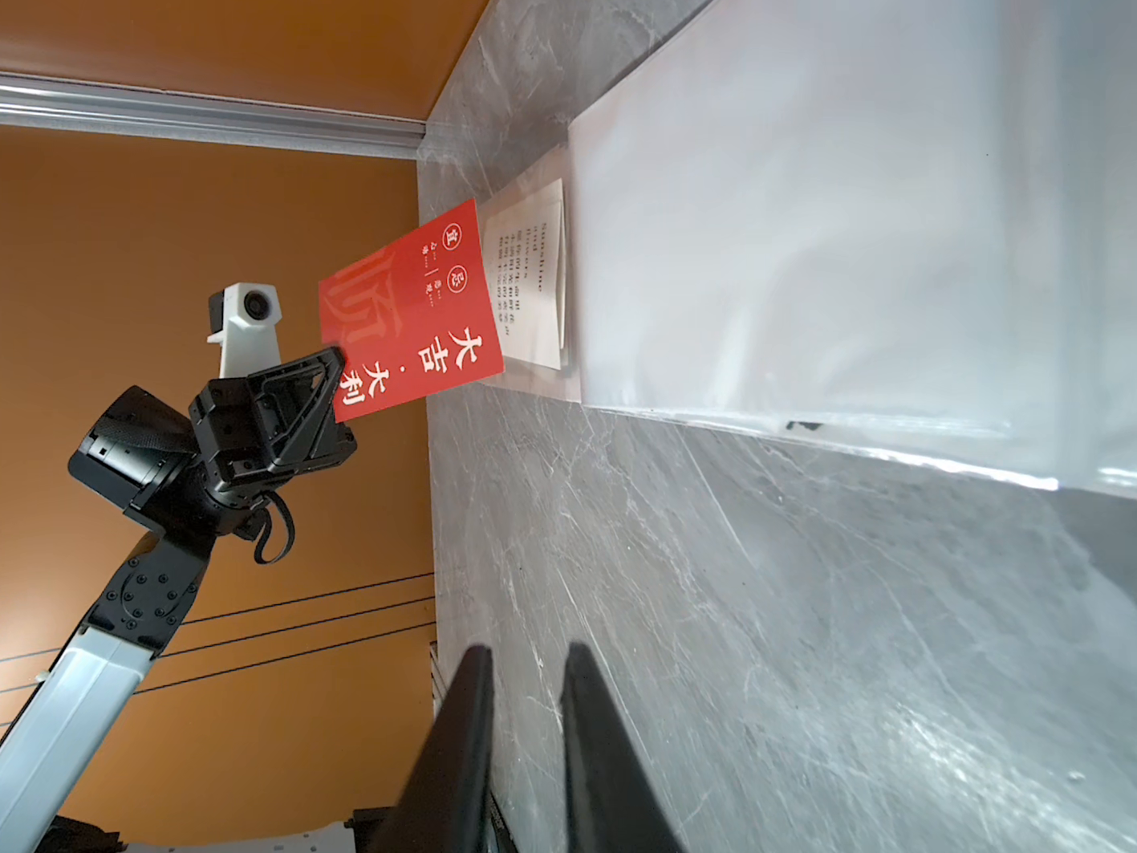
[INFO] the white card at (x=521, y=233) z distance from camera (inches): 15
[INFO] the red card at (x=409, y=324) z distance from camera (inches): 13
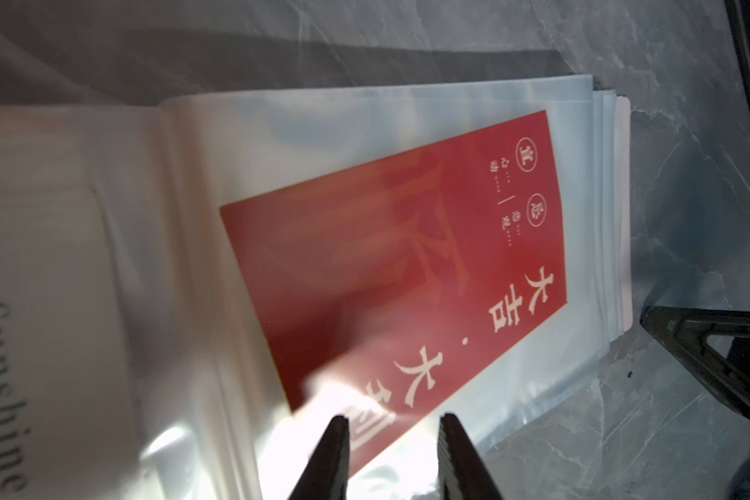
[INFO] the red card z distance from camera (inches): 5
